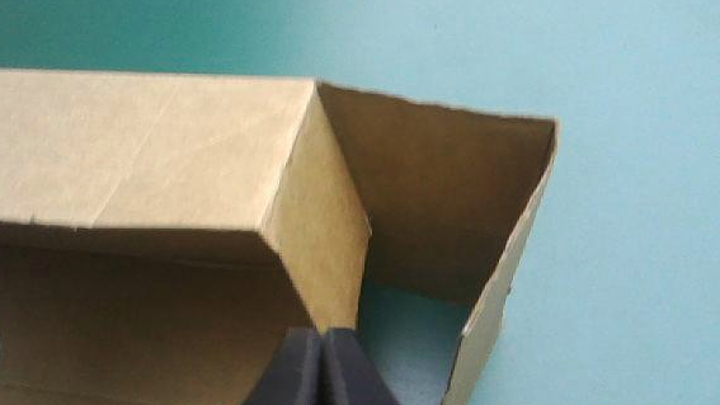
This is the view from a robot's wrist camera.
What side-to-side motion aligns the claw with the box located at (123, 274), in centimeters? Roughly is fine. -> Should be 13 cm left.
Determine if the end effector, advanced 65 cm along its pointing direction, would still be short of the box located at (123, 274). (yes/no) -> no
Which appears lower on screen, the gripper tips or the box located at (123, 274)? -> In the shot, the gripper tips appear lower than the box located at (123, 274).
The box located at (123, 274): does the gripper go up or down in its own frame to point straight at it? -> The gripper should go down.
